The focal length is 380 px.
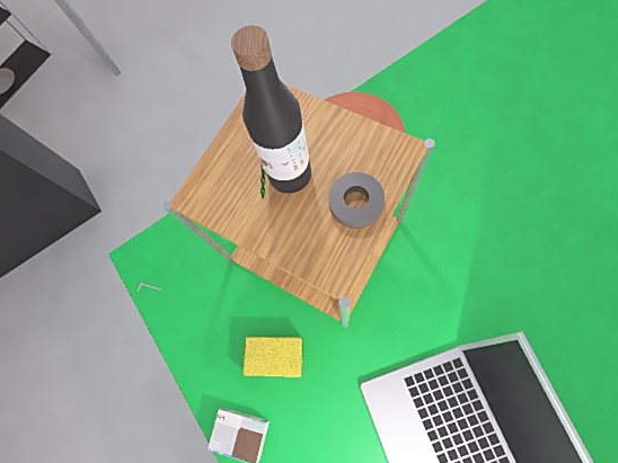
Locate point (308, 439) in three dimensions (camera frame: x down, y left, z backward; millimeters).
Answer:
(385, 1, -698)

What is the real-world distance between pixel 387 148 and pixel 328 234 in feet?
0.480

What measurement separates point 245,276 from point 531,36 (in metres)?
0.884

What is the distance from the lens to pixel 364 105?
2.953 feet

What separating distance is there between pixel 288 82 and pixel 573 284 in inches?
61.12

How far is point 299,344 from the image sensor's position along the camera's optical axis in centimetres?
72.2

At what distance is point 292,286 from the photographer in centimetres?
77.5

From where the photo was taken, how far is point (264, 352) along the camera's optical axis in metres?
0.723

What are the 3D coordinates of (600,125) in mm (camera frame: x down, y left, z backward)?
(-229, -631, -842)

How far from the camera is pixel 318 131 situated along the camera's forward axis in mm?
540

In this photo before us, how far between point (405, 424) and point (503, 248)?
0.393 meters

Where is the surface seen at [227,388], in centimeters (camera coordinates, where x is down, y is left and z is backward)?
(30.7, 16.0, -73.9)

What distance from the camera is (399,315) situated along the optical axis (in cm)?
75.3

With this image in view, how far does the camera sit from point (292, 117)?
0.379 m

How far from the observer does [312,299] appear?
763 millimetres

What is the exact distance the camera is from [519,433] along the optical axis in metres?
0.609
